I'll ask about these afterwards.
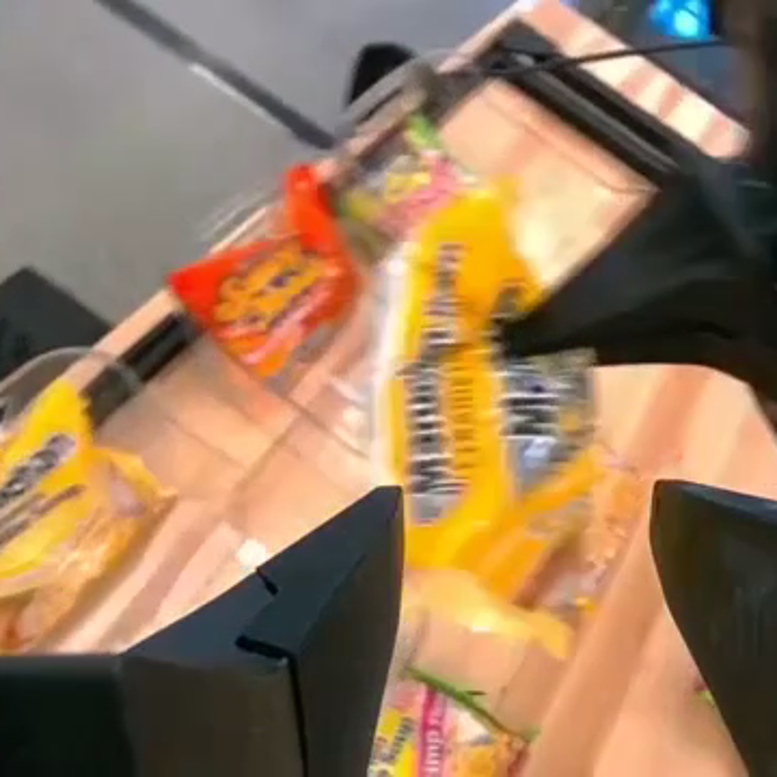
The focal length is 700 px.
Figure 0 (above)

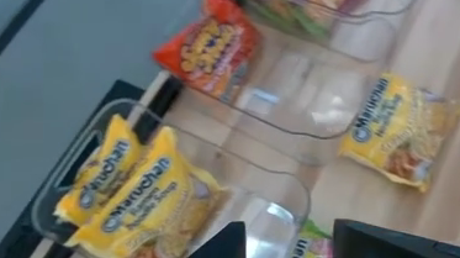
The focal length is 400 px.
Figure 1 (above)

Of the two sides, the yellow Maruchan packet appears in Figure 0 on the left.
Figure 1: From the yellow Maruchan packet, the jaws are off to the left as seen in the photo.
